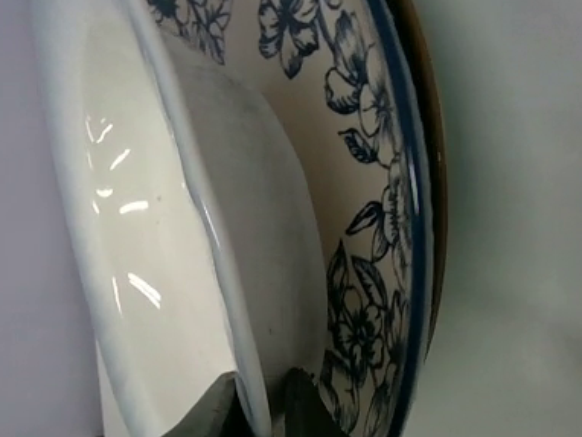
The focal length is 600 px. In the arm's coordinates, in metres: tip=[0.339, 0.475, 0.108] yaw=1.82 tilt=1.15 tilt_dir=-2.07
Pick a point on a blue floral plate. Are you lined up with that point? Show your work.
Blue floral plate: at (288, 11)
Going straight down, the gripper lands at: (352, 369)
Error right in the picture: about -0.022 m
Error up in the picture: about 0.094 m
Picture right, in the arm's axes = (cos(yaw), sin(yaw)) = (cos(1.82), sin(1.82)) = (-0.247, 0.969)
Picture up, in the arm's axes = (-sin(yaw), cos(yaw)) = (-0.969, -0.247)
Move = error right * picture right + error up * picture up = -0.022 * (-0.247, 0.969) + 0.094 * (-0.969, -0.247) = (-0.086, -0.045) m
New position = tip + move = (0.339, 0.475) + (-0.086, -0.045) = (0.253, 0.430) m
Distance to move = sqrt((-0.086)^2 + (-0.045)^2) = 0.097 m
Lined up (within 0.02 m)? 0.097 >= 0.02, so no
